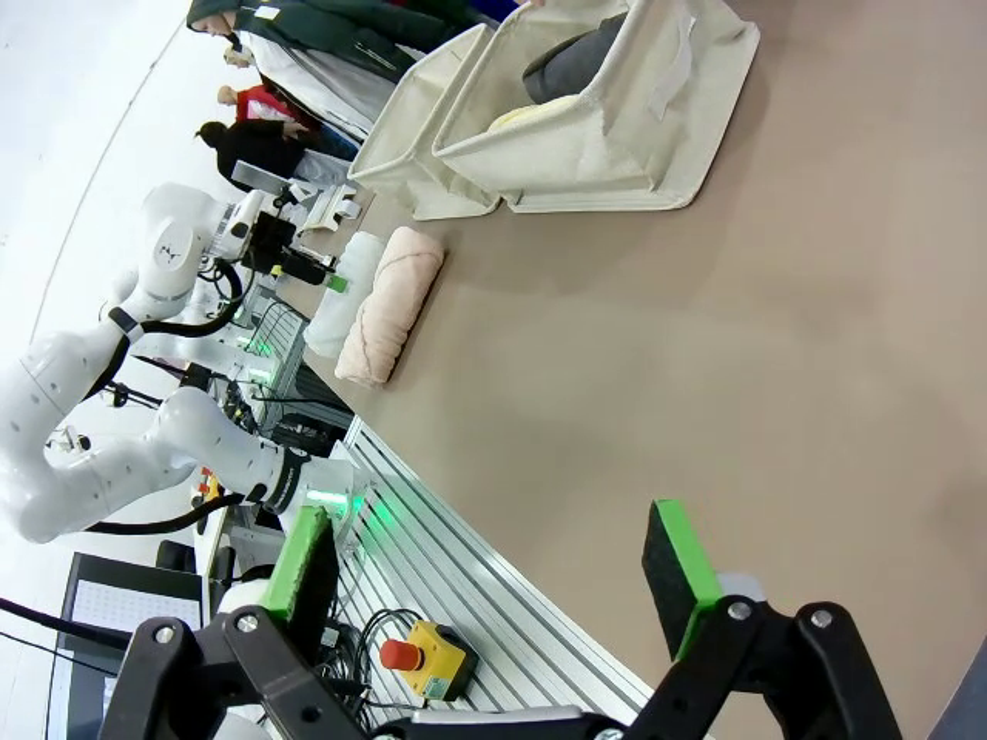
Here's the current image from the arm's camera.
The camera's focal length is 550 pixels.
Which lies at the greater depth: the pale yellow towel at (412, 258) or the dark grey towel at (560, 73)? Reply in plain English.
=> Between the pale yellow towel at (412, 258) and the dark grey towel at (560, 73), the one lying at greater depth is the pale yellow towel.
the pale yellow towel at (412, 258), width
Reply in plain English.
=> Side to side, the width of the pale yellow towel at (412, 258) is about 7.1 cm.
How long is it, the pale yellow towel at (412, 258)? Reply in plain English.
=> The longest measurement of the pale yellow towel at (412, 258) is around 20.9 cm.
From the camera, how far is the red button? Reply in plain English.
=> The camera is separated from the red button by 59.6 cm.
